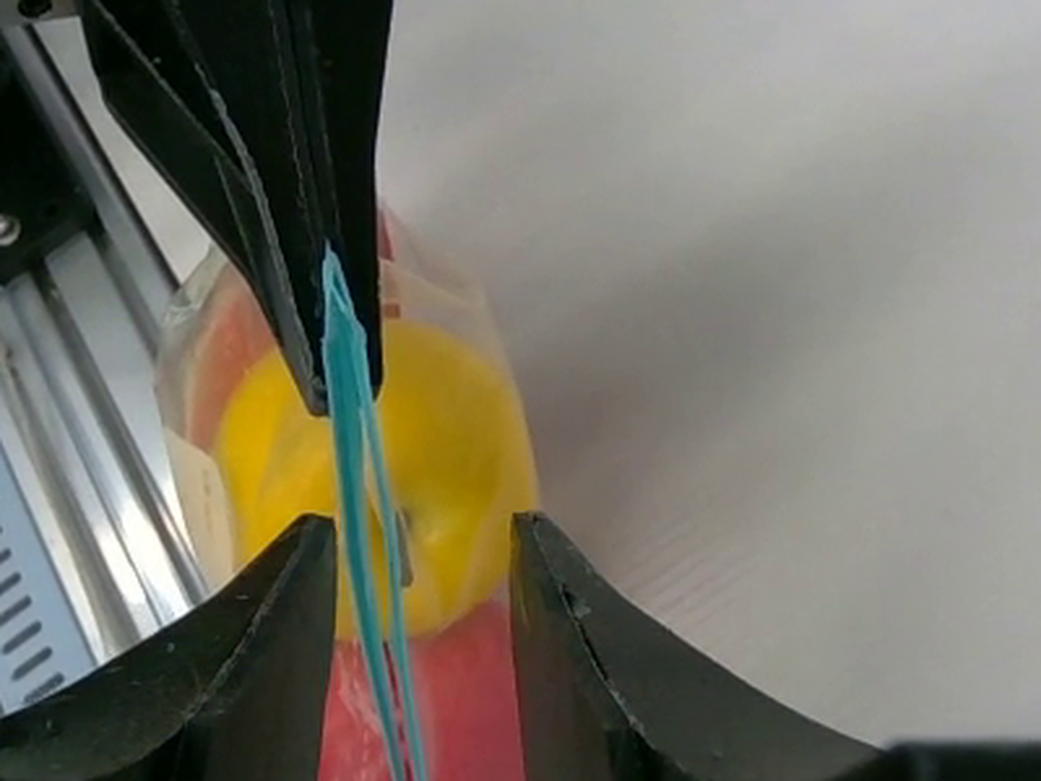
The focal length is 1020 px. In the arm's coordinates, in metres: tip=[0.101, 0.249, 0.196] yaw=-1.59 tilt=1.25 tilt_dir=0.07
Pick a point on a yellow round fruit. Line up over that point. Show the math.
Yellow round fruit: at (448, 410)
Spot straight below the gripper: (578, 666)
Error right in the image ≈ -0.012 m
Error up in the image ≈ 0.043 m
Image right, in the arm's axes = (cos(yaw), sin(yaw)) = (cos(-1.59), sin(-1.59)) = (-0.019, -1.000)
Image up, in the arm's axes = (-sin(yaw), cos(yaw)) = (1.000, -0.019)
Move = error right × image right + error up × image up = -0.012 × (-0.019, -1.000) + 0.043 × (1.000, -0.019) = (0.043, 0.011) m
Goal = tip + move = (0.101, 0.249) + (0.043, 0.011) = (0.144, 0.260) m
Length of the move = √(0.043² + 0.011²) = 0.044 m
Lined up to begin with (within 0.02 m)? 0.044 ≥ 0.02, so no
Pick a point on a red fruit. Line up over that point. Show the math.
Red fruit: at (459, 665)
Spot straight below the gripper: (578, 666)
Error right in the image ≈ -0.018 m
Error up in the image ≈ -0.008 m
Image right, in the arm's axes = (cos(yaw), sin(yaw)) = (cos(-1.59), sin(-1.59)) = (-0.019, -1.000)
Image up, in the arm's axes = (-sin(yaw), cos(yaw)) = (1.000, -0.019)
Move = error right × image right + error up × image up = -0.018 × (-0.019, -1.000) + (-0.008) × (1.000, -0.019) = (-0.008, 0.018) m
Goal = tip + move = (0.101, 0.249) + (-0.008, 0.018) = (0.093, 0.267) m
Length of the move = √((-0.008)² + 0.018²) = 0.01970 m
Lined up to begin with (within 0.02 m)? 0.01970 < 0.02, so yes
